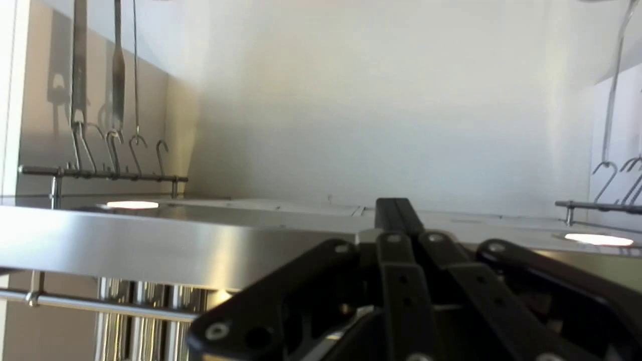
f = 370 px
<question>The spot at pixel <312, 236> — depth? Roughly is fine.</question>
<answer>26 centimeters.</answer>
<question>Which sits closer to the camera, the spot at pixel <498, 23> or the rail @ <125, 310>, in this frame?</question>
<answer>The rail @ <125, 310>.</answer>
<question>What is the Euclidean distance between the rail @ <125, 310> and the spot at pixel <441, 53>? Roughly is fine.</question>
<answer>69 centimeters.</answer>
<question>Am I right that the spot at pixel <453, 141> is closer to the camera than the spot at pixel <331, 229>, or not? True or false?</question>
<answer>False.</answer>
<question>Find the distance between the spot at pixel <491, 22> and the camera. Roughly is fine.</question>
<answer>72 centimeters.</answer>
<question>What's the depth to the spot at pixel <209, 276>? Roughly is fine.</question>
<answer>27 centimeters.</answer>
